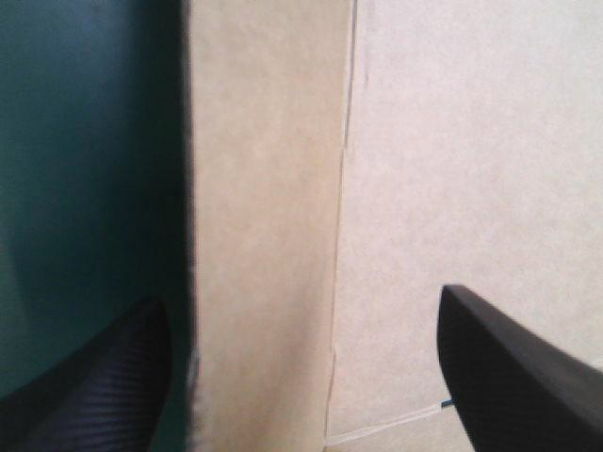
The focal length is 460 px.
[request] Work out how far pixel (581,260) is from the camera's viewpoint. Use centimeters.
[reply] 24.3
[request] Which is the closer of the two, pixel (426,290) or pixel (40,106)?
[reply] pixel (40,106)
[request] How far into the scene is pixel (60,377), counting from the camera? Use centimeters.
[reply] 8.1
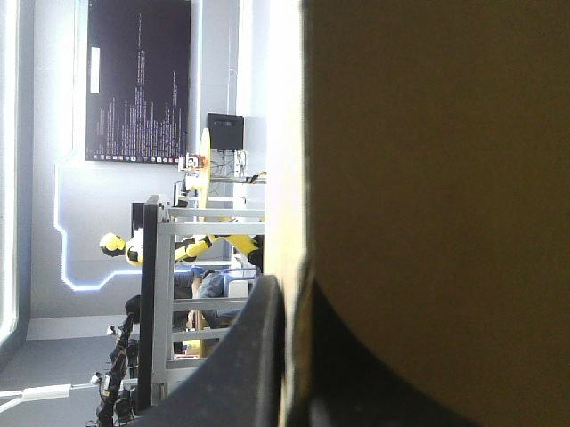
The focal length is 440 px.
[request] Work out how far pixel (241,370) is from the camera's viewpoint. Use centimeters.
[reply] 7.4
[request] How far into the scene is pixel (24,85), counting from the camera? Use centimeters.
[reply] 359.2
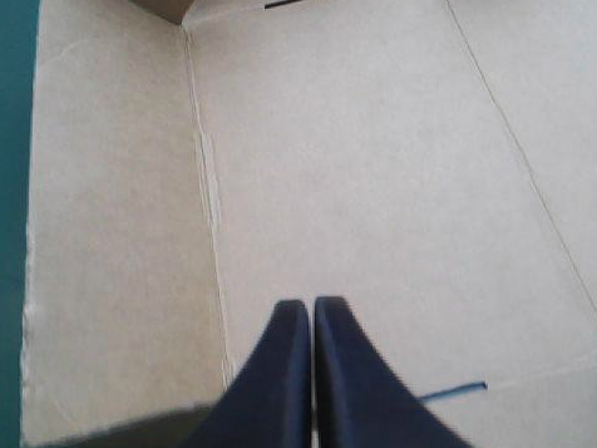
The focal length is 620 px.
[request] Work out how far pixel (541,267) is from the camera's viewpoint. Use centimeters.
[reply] 31.2
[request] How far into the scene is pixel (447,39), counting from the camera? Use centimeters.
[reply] 38.5
